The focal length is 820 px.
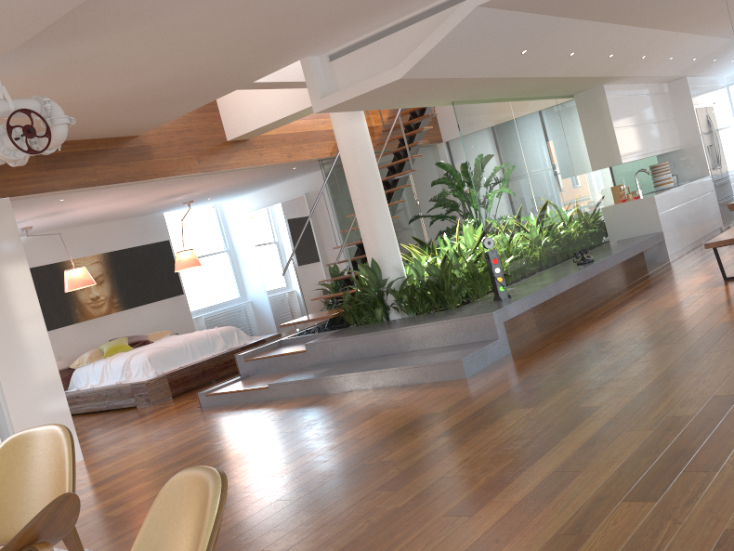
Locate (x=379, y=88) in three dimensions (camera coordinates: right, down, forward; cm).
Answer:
(9, -142, 626)

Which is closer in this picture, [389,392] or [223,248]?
[389,392]

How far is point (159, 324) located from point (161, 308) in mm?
240

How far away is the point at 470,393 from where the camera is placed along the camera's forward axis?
5587 mm

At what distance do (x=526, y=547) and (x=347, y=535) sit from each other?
0.88 metres

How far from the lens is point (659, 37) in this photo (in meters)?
8.96

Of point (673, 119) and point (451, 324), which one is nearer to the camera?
point (451, 324)

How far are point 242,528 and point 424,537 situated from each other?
1.11 meters

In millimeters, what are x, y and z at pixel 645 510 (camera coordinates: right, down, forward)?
(999, 844, 2958)

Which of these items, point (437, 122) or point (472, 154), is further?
point (437, 122)

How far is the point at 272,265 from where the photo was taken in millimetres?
13124

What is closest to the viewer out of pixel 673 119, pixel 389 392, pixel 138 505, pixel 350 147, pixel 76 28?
pixel 76 28

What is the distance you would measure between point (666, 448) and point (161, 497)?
228 centimetres

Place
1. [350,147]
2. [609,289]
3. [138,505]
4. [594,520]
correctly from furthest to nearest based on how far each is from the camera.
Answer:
[609,289] > [350,147] > [138,505] > [594,520]

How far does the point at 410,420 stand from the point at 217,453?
1449mm

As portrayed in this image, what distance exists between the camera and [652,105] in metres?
11.3

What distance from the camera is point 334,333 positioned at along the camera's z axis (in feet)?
26.6

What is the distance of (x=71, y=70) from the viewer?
206 inches

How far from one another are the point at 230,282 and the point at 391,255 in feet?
20.4

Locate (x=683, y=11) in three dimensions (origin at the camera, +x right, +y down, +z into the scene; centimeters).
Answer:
(304, -253, 795)

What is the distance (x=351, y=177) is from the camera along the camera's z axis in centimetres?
794

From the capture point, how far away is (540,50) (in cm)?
720

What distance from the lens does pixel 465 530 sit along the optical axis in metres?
3.21
